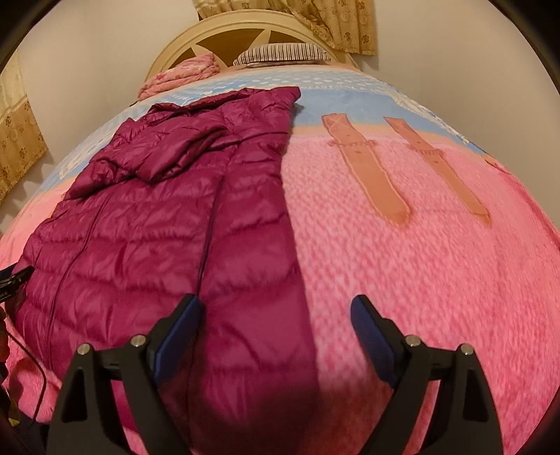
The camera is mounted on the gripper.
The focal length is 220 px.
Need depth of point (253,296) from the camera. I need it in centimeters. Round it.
Around 11cm.
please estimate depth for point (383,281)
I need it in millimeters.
Around 114mm.
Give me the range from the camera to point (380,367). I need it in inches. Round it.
Around 3in.
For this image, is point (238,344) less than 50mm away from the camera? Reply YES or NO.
NO.
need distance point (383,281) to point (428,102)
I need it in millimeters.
Around 2053mm.
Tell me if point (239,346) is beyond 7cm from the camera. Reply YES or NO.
YES.
